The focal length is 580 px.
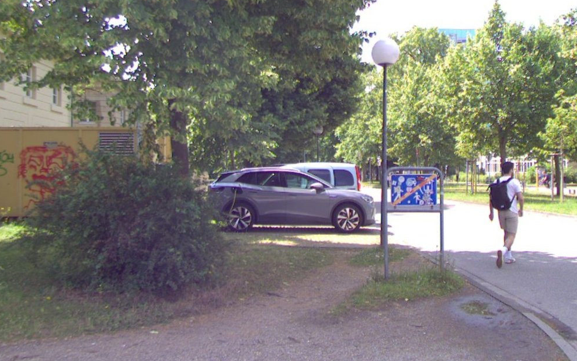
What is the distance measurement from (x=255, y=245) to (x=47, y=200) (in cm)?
471

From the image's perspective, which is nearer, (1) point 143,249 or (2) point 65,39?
(2) point 65,39

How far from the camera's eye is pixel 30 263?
8.51 m

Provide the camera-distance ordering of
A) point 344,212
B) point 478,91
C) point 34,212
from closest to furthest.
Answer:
point 34,212 → point 344,212 → point 478,91

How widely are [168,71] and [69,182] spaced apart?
2.09m

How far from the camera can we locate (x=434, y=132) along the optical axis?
3805 centimetres

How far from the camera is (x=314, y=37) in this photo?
23.8ft

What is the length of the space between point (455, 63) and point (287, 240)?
1621cm

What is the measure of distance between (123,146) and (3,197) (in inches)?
418

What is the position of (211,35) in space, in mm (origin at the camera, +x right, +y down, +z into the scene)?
(-868, -1580, 6517)

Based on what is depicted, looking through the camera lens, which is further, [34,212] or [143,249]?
[34,212]

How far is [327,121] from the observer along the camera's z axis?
2829 centimetres

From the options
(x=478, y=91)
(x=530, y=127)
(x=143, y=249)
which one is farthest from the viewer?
(x=530, y=127)

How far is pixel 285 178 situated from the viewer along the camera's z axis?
587 inches

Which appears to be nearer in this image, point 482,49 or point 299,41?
point 299,41

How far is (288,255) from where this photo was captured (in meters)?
9.93

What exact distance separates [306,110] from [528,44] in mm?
10378

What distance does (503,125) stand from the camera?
26654 mm

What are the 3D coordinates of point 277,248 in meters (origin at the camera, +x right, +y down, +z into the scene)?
(-0.19, 1.19, 10.65)

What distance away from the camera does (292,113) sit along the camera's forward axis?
88.4 feet

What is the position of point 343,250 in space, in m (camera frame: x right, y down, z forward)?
(1.09, 1.33, 11.55)

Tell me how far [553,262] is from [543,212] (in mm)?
10547

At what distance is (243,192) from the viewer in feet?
48.4
